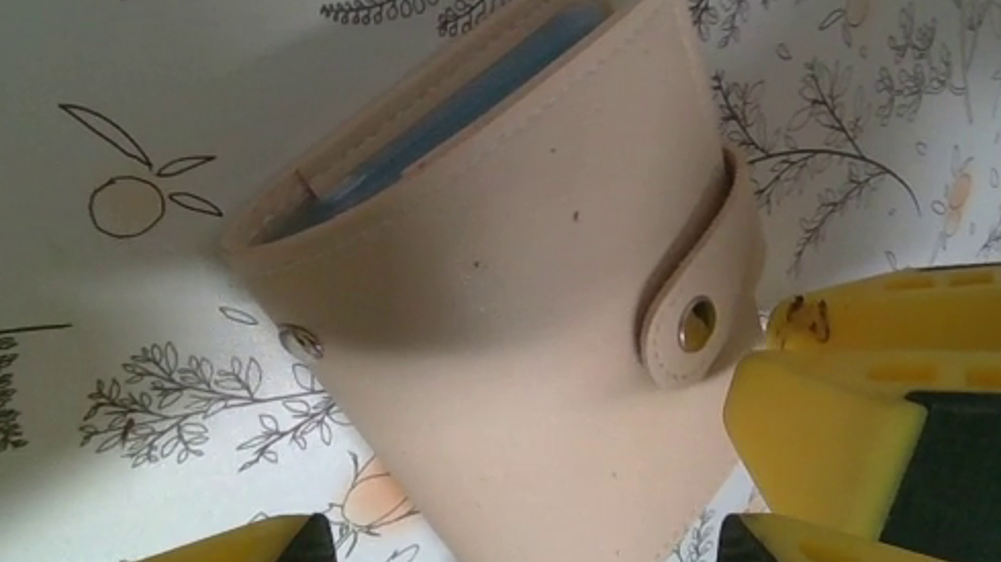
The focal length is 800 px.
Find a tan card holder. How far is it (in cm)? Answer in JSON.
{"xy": [511, 278], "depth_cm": 11.1}
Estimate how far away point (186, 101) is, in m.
0.10
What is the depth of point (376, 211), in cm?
9.8
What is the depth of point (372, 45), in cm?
11.1
